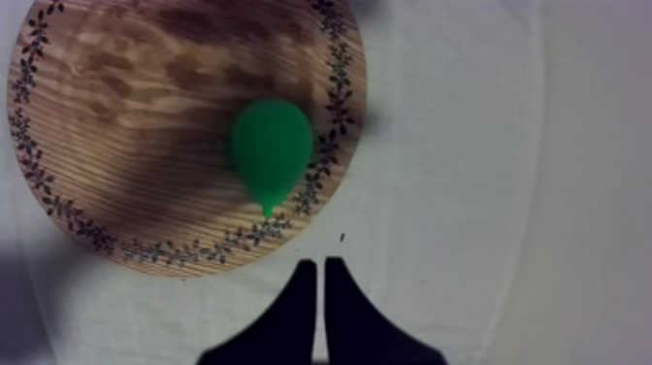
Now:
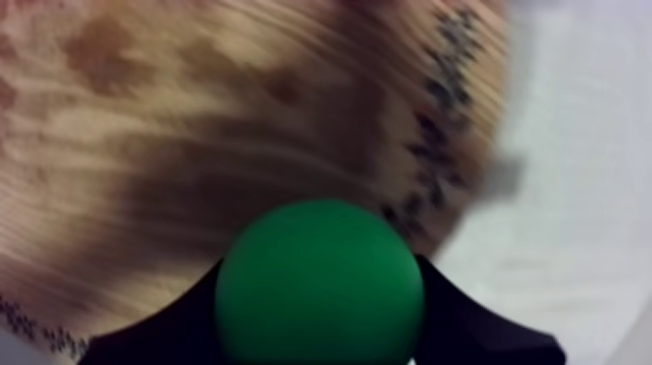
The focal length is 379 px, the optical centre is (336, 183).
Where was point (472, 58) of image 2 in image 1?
[349, 64]
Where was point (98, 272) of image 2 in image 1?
[168, 190]
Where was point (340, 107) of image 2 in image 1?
[293, 91]
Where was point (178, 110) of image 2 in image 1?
[222, 96]
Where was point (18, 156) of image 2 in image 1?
[128, 124]
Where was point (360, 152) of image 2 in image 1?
[304, 111]
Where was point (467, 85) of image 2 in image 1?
[348, 77]
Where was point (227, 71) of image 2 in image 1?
[245, 78]
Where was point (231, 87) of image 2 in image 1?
[247, 85]
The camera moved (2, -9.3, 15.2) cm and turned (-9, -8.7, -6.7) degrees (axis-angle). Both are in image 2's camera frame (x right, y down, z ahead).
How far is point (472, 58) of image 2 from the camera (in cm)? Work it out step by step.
Same point in image 1: (349, 64)
Lens distortion: too large to triangulate
Estimated depth ≈ 11.9 cm
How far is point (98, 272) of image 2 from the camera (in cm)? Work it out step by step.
Same point in image 1: (168, 190)
Lens distortion: too large to triangulate
Estimated depth ≈ 14.2 cm
